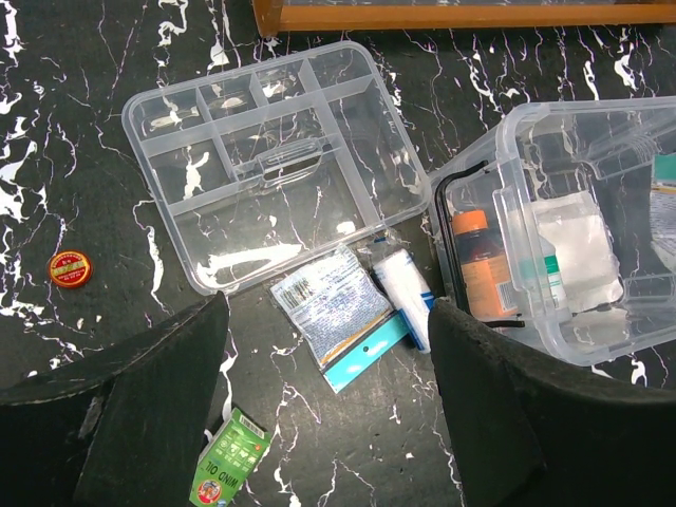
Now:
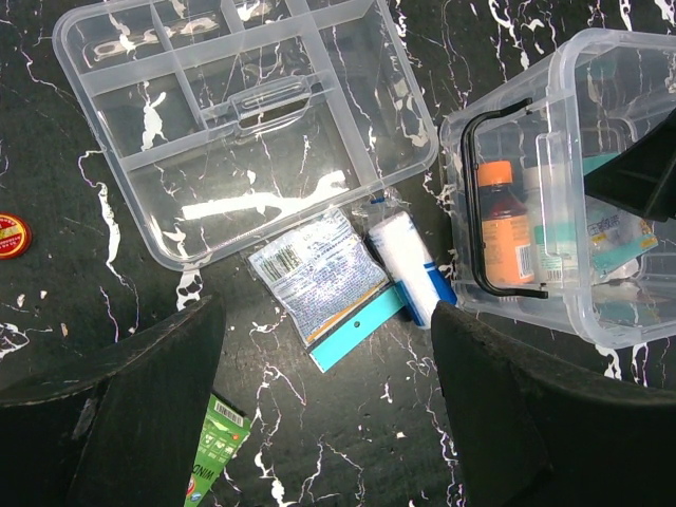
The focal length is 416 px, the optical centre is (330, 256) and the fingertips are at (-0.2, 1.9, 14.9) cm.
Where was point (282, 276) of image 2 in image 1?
[299, 304]
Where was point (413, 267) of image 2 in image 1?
[412, 297]
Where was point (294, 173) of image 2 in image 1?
[308, 218]
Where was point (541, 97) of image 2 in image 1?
[493, 159]
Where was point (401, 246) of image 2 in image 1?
[401, 278]
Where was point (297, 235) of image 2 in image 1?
[311, 268]
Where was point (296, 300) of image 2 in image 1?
[311, 325]
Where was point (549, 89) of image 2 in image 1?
[498, 153]
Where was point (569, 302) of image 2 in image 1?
[541, 329]
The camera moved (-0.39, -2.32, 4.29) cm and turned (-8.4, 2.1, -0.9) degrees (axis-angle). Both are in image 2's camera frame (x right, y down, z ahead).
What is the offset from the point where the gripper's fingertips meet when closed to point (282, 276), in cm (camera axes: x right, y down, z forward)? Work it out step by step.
In image 1: (299, 304)
Lens distortion: small
Corrected for the turn = (299, 304) rotated by (8.4, -2.1, 0.9) degrees = (284, 242)
Disparity in y = 242 - 276 = -34 px
Pixels from centre = 242 - 256 = -14 px
Depth = (focal length * move down - pixels from centre * move ahead) / disparity = (416 * (-2.32) - (-14) * 4.29) / (-34) = (-965.12 - (-60.06)) / (-34) = -905.06 / (-34) = 26.6 cm
Right of the camera = (x - centre x) * depth / focal length = (282 - 330) * 26.6 / 416 = -3.1 cm
Down from the camera = (y - centre y) * depth / focal length = (276 - 256) * 26.6 / 416 = 1.3 cm
From the fingertips = (right, down, depth) - fingertips = (-3.1, 1.3, 26.6) - (-0.2, 1.9, 14.9) = (-2.9, -0.6, 11.7) cm
If I closed now, would that point be between the fingertips? no
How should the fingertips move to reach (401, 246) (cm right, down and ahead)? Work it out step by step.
In image 1: (401, 278)
Lens distortion: small
Corrected for the turn = (401, 278) rotated by (8.4, -2.1, 0.9) degrees = (386, 218)
Disparity in y = 218 - 246 = -28 px
Pixels from centre = 218 - 256 = -38 px
Depth = (focal length * move down - pixels from centre * move ahead) / disparity = (416 * (-2.32) - (-38) * 4.29) / (-28) = (-965.12 - (-163.02)) / (-28) = -802.1 / (-28) = 28.6 cm
Right of the camera = (x - centre x) * depth / focal length = (401 - 330) * 28.6 / 416 = 4.9 cm
Down from the camera = (y - centre y) * depth / focal length = (246 - 256) * 28.6 / 416 = -0.7 cm
From the fingertips = (right, down, depth) - fingertips = (4.9, -0.7, 28.6) - (-0.2, 1.9, 14.9) = (5.1, -2.6, 13.7) cm
If I closed now, would that point be between the fingertips? no
